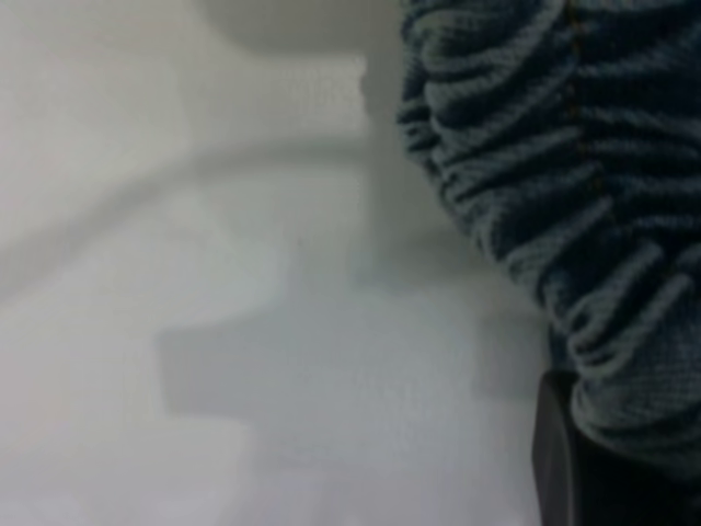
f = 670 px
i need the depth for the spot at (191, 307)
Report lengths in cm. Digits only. 14.2
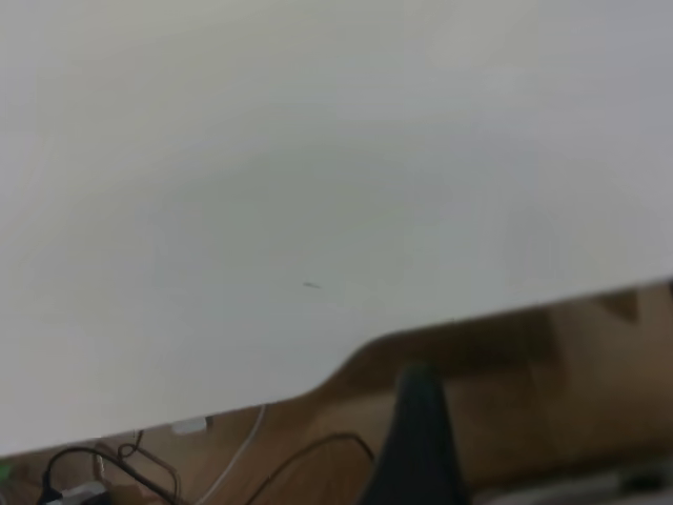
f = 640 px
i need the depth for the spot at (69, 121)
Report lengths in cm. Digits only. 40.2
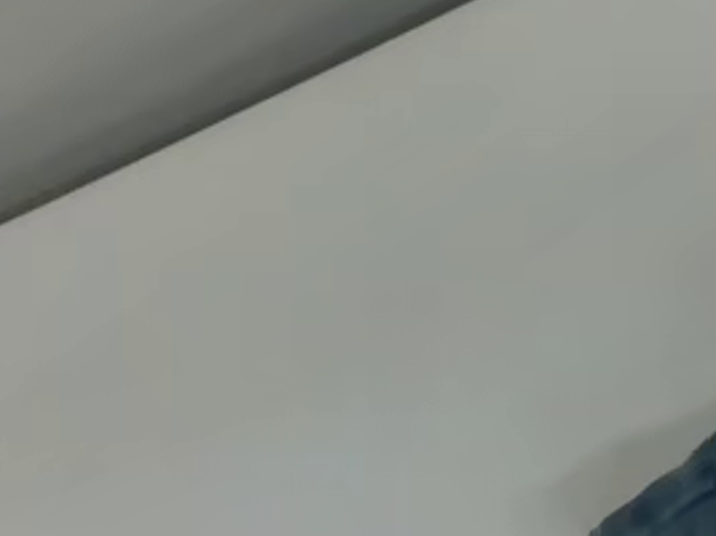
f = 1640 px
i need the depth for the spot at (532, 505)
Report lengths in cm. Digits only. 42.0
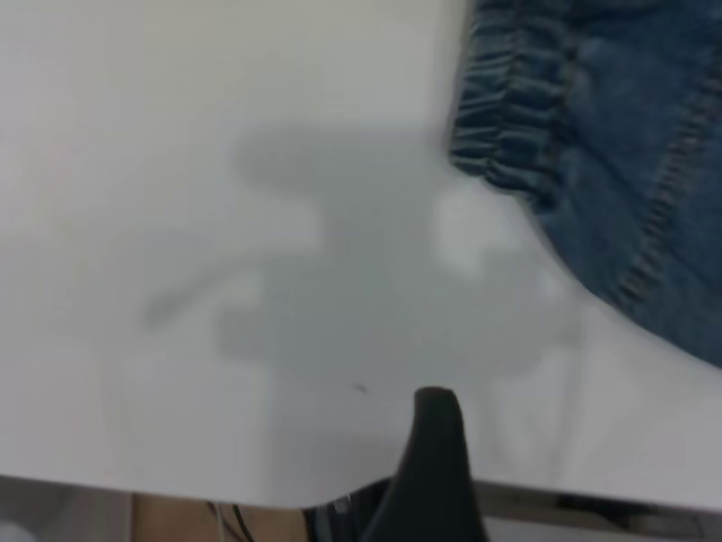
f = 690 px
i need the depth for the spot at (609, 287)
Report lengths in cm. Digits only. 27.8
